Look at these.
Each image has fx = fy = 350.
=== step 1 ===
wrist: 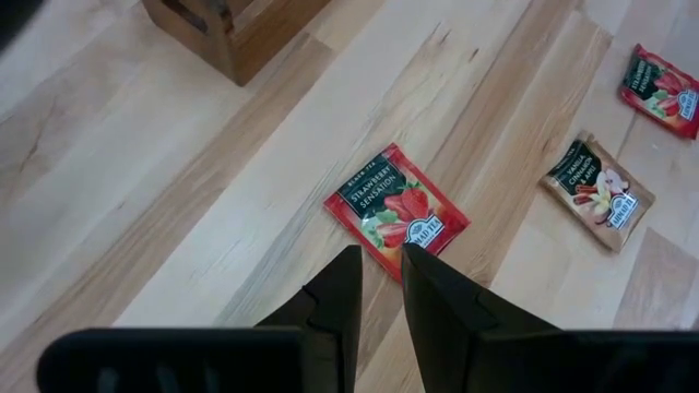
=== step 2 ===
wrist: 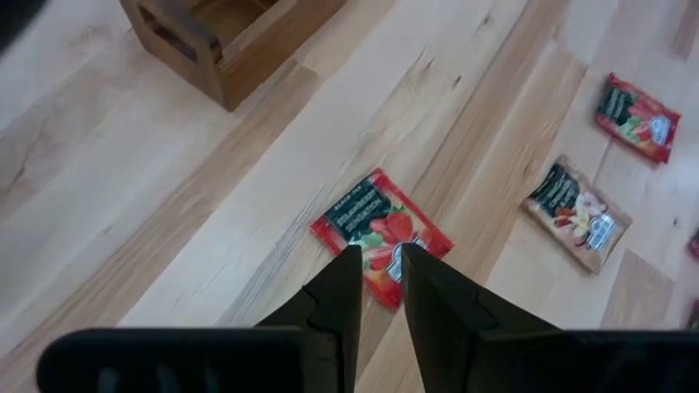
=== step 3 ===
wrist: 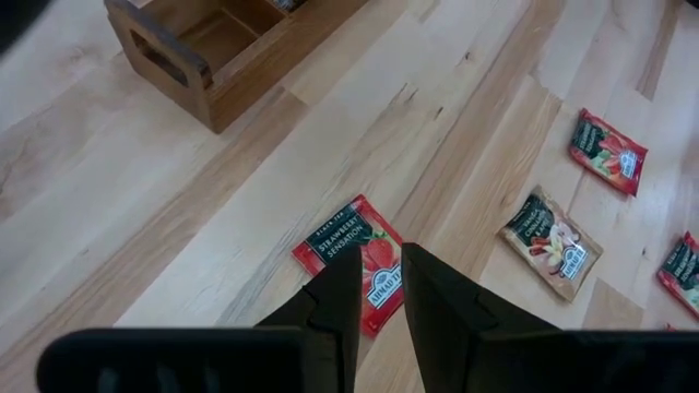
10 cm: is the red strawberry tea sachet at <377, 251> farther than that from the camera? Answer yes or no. yes
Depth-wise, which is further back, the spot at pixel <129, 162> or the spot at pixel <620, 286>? When the spot at pixel <129, 162> and the spot at pixel <620, 286> are compared by camera distance, the farther is the spot at pixel <620, 286>.
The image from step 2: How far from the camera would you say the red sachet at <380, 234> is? The depth of the red sachet at <380, 234> is 23.5 cm.
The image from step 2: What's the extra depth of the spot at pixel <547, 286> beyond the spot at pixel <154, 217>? Relative to the spot at pixel <154, 217>, the spot at pixel <547, 286> is further back by 3.6 cm.
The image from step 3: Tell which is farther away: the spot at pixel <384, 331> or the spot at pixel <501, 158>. Of the spot at pixel <384, 331> and the spot at pixel <501, 158>, the one sitting further away is the spot at pixel <501, 158>.
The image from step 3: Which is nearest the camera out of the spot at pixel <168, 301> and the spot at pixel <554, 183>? Depth-wise, of the spot at pixel <168, 301> and the spot at pixel <554, 183>, the nearer is the spot at pixel <168, 301>.
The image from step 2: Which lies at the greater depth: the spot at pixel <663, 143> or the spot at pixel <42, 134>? Of the spot at pixel <663, 143> and the spot at pixel <42, 134>, the more remote from the camera is the spot at pixel <663, 143>.
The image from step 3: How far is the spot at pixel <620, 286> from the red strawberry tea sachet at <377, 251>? The distance from the spot at pixel <620, 286> to the red strawberry tea sachet at <377, 251> is 20.9 cm.
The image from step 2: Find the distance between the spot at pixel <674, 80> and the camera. Judging by eye, the spot at pixel <674, 80> is 34.0 cm from the camera.
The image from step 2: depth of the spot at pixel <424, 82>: The z-distance from the camera to the spot at pixel <424, 82> is 28.3 cm.
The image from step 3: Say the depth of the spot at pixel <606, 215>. The z-distance from the camera to the spot at pixel <606, 215> is 30.7 cm.
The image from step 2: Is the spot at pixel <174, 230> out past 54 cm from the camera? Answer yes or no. no
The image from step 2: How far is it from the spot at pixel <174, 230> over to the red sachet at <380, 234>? In the real scene, the spot at pixel <174, 230> and the red sachet at <380, 234> are separated by 12.9 cm, point to point.
